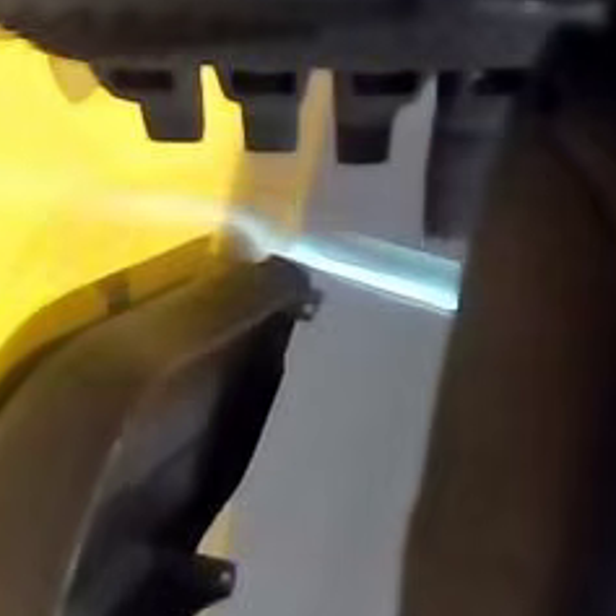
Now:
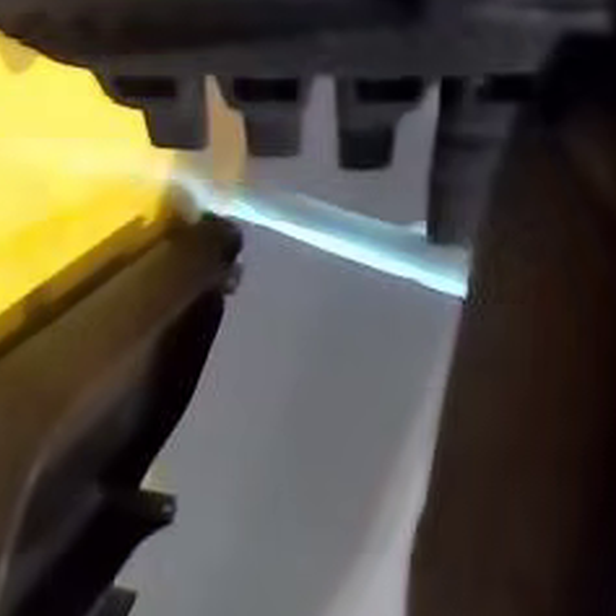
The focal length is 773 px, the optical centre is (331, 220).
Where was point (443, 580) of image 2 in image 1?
on the gripper
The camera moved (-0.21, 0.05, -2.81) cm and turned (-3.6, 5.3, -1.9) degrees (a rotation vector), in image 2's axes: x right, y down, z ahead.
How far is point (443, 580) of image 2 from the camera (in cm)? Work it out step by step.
Match in image 1: it moves with the camera, so can't triangulate
Depth by eye: about 6.8 cm
